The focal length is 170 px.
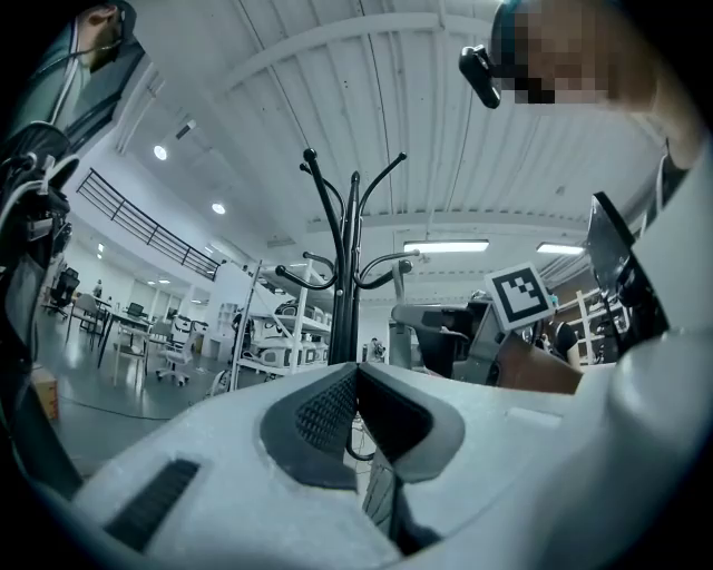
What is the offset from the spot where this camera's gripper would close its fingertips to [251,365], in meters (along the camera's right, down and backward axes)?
(-0.928, 0.671, -1.113)

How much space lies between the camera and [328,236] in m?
2.45

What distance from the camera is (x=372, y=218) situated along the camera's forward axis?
2.19m

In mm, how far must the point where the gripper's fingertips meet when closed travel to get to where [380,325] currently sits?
4985

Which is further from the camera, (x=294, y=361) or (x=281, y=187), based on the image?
(x=281, y=187)

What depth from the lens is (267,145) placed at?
126.4cm

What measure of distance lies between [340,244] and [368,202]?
1905mm

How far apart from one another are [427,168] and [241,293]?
603.9cm

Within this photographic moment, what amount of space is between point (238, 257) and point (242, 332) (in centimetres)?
533.7

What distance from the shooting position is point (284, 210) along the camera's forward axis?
2.07 m

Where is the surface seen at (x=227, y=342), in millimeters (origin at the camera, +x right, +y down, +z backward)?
(-4265, 1987, -4549)

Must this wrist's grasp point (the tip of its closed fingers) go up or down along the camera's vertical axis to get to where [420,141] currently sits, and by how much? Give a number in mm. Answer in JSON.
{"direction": "up", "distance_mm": 1332}

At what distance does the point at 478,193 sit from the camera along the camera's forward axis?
163.5 centimetres

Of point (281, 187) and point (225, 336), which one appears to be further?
point (225, 336)

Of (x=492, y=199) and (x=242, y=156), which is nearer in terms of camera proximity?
(x=242, y=156)

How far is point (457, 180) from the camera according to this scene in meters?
1.55

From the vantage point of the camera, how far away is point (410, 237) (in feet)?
8.49

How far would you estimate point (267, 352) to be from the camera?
125.7 cm

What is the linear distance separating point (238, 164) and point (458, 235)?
309.4 cm

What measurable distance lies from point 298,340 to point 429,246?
1955mm

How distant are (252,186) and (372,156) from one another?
146.2 centimetres

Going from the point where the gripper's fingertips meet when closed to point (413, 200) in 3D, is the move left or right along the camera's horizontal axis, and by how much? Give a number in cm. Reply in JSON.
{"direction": "right", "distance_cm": 67.9}

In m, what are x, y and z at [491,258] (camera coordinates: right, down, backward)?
(2.702, -0.468, -2.873)

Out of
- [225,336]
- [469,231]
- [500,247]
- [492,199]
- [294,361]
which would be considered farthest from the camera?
[225,336]

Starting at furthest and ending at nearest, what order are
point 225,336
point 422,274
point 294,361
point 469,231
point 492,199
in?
point 225,336 > point 422,274 > point 469,231 > point 492,199 > point 294,361

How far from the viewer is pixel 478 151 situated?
1.18 meters

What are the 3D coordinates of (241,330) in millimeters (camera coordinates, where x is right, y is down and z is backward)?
(-1047, 433, -1305)
